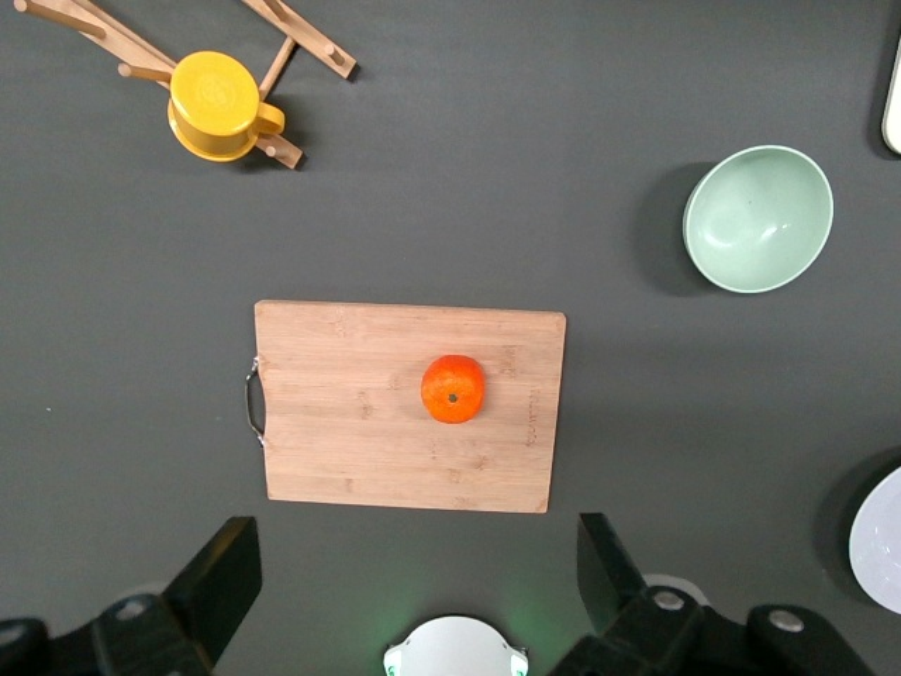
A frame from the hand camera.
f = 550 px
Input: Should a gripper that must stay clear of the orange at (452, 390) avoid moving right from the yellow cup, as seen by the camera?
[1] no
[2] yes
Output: [2] yes
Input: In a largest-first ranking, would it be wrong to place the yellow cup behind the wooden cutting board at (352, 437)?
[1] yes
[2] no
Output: [2] no
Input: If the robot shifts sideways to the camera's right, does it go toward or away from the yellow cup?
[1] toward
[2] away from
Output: [2] away from
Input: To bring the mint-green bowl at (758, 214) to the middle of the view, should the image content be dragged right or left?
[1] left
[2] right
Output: [1] left
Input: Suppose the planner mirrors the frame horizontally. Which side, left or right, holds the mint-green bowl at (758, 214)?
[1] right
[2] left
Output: [2] left
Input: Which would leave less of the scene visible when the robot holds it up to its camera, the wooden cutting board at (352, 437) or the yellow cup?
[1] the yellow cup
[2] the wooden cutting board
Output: [2] the wooden cutting board
